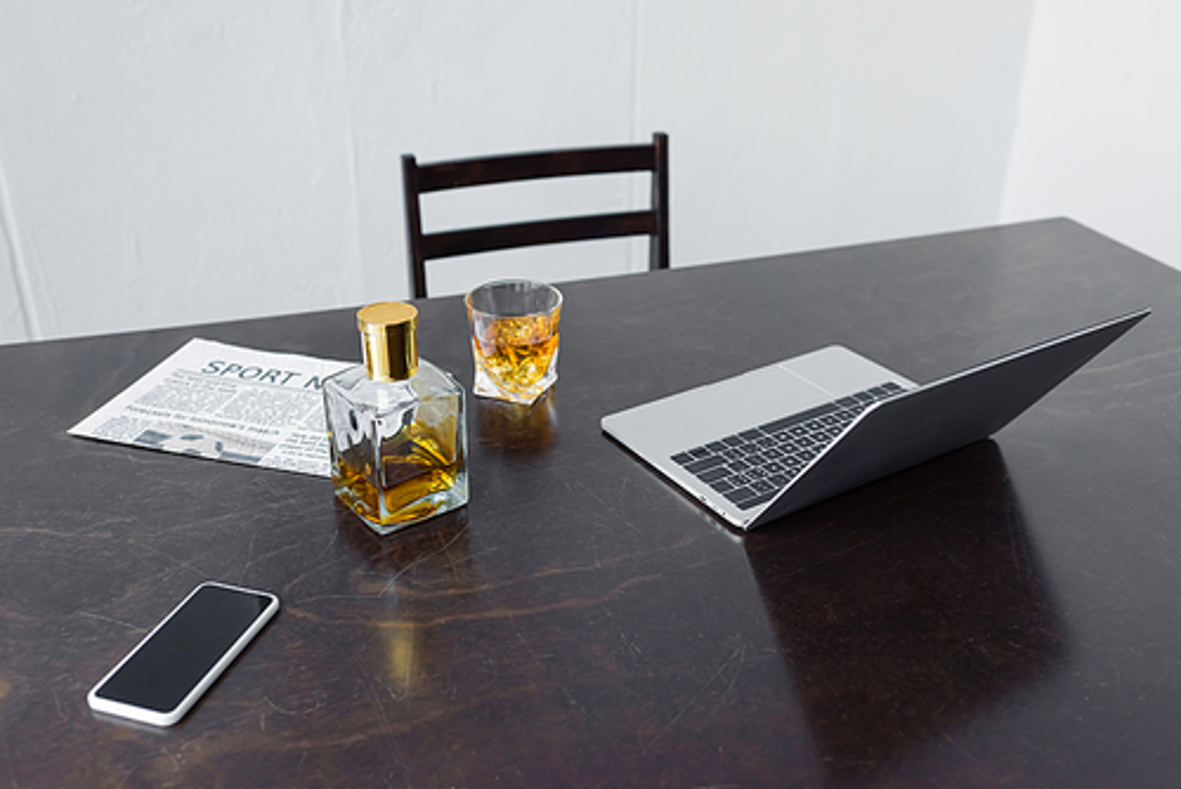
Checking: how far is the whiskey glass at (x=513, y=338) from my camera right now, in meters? 1.233 m
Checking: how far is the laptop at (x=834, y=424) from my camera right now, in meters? 1.215 m
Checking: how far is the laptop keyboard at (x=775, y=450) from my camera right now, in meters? 1.174 m
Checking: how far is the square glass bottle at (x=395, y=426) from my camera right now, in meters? 1.061 m
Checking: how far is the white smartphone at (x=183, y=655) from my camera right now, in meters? 0.969 m
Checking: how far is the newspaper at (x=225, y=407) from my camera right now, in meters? 1.234 m
